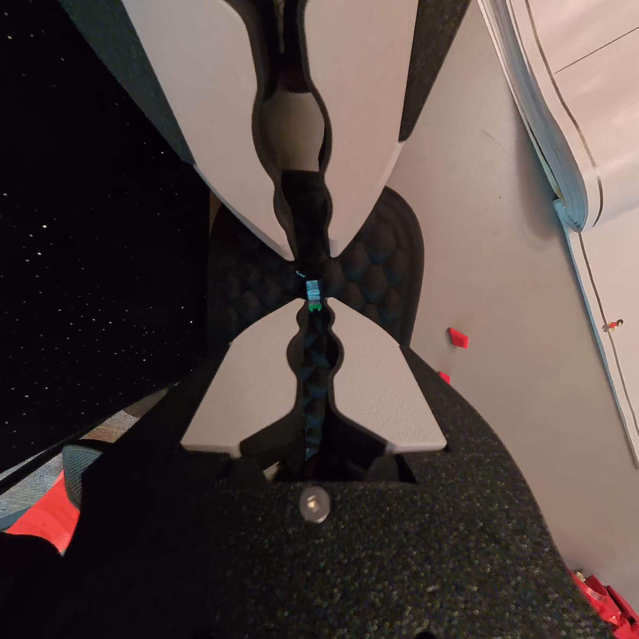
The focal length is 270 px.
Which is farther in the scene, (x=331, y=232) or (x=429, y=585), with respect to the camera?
(x=331, y=232)

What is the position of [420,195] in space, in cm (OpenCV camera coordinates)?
(5.7, -7.0, 15.2)

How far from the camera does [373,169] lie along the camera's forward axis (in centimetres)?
8.9

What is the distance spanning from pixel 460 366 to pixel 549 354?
54 mm

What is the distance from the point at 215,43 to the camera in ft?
0.21

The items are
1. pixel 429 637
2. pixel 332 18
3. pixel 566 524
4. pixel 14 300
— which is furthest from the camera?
pixel 566 524

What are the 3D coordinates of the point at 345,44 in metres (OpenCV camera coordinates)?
(0.006, -0.067, 0.065)

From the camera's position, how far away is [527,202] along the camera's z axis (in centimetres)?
14.8

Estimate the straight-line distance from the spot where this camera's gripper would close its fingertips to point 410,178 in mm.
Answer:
88

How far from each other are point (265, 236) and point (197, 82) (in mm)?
51

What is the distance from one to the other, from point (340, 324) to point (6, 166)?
16.4 centimetres

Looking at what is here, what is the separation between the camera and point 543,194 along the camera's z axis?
0.15m

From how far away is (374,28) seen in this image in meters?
0.06

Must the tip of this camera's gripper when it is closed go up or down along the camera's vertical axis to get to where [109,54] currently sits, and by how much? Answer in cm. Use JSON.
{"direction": "up", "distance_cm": 5.6}

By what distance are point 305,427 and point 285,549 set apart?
0.14m

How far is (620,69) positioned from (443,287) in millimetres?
119

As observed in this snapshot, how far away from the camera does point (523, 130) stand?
140 mm

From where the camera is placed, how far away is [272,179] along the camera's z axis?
0.09m

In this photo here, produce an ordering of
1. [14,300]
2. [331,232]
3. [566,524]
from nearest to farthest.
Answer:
1. [331,232]
2. [14,300]
3. [566,524]

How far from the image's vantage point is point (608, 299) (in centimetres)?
15.6

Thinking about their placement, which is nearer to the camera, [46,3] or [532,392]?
[46,3]

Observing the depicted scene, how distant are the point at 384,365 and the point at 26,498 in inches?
77.74

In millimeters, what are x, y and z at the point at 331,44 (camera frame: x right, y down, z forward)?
(3, -67, 65)

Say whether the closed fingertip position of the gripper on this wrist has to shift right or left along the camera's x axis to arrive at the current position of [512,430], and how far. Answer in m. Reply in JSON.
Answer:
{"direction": "right", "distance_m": 0.134}

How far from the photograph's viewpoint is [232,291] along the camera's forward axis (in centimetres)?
15.6

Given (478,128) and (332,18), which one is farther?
(478,128)

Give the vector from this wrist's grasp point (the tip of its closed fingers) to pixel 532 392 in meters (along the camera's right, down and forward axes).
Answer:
(0.141, 0.056, 0.032)
